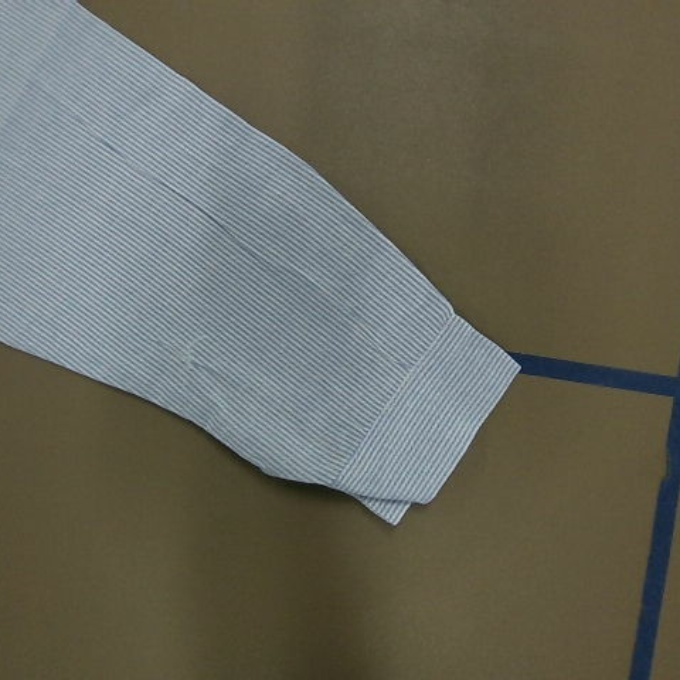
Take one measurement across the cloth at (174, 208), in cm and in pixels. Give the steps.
Physical span ≈ 15.7 cm
Edges: (95, 378), (223, 106)
Span in the image = √((223 - 95)² + (378 - 106)²) = 301 px
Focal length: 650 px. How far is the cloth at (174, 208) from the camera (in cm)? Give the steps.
Distance from the camera = focal length × physical span / span in the image = 650 × 15.7 / 301 = 33.9 cm
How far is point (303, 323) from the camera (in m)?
0.339
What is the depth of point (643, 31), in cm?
32.9
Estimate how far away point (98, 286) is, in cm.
34.5
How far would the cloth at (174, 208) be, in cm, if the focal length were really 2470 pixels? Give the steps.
Distance from the camera = focal length × physical span / span in the image = 2470 × 15.7 / 301 = 128.8 cm
